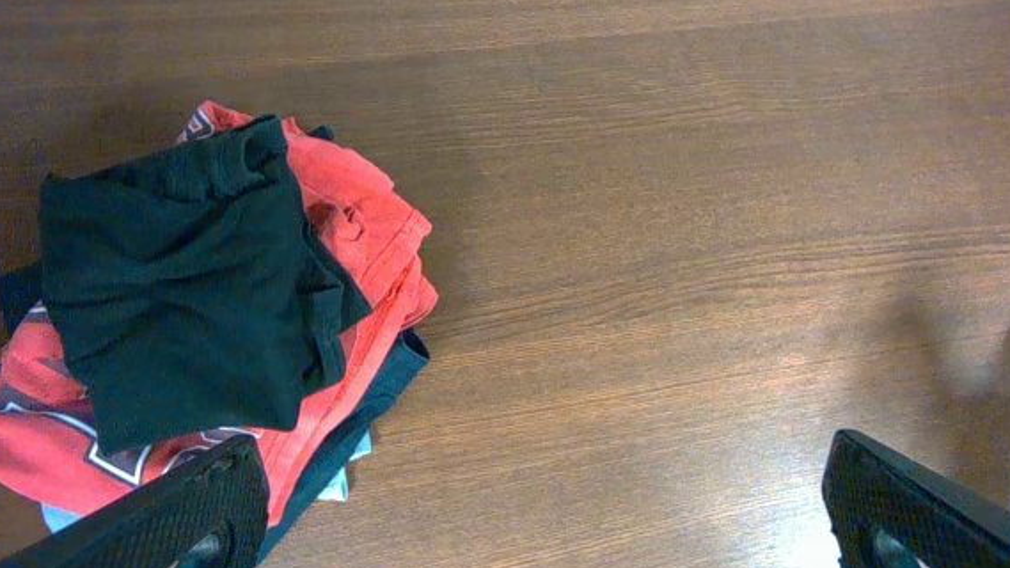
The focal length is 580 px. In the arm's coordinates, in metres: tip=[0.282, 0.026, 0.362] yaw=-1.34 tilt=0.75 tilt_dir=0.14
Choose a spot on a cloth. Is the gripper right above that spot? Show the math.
Cloth: at (41, 453)
Going straight down, the gripper lands at: (507, 439)
Error right in the image ≈ -0.246 m
Error up in the image ≈ -0.009 m
Image right, in the arm's axes = (cos(yaw), sin(yaw)) = (cos(-1.34), sin(-1.34)) = (0.229, -0.973)
Image up, in the arm's axes = (-sin(yaw), cos(yaw)) = (0.973, 0.229)
Move = error right × image right + error up × image up = -0.246 × (0.229, -0.973) + (-0.009) × (0.973, 0.229) = (-0.065, 0.237) m
New position = tip + move = (0.282, 0.026) + (-0.065, 0.237) = (0.217, 0.263) m
Distance to move = √((-0.065)² + 0.237²) = 0.246 m
Lined up (within 0.02 m)? 0.246 ≥ 0.02, so no
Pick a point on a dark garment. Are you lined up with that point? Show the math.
Dark garment: at (203, 300)
Going straight down, the gripper lands at: (507, 439)
Error right in the image ≈ -0.172 m
Error up in the image ≈ 0.072 m
Image right, in the arm's axes = (cos(yaw), sin(yaw)) = (cos(-1.34), sin(-1.34)) = (0.229, -0.973)
Image up, in the arm's axes = (-sin(yaw), cos(yaw)) = (0.973, 0.229)
Move = error right × image right + error up × image up = -0.172 × (0.229, -0.973) + 0.072 × (0.973, 0.229) = (0.031, 0.184) m
New position = tip + move = (0.282, 0.026) + (0.031, 0.184) = (0.313, 0.210) m
Distance to move = √(0.031² + 0.184²) = 0.187 m
Lined up (within 0.02 m)? 0.187 ≥ 0.02, so no
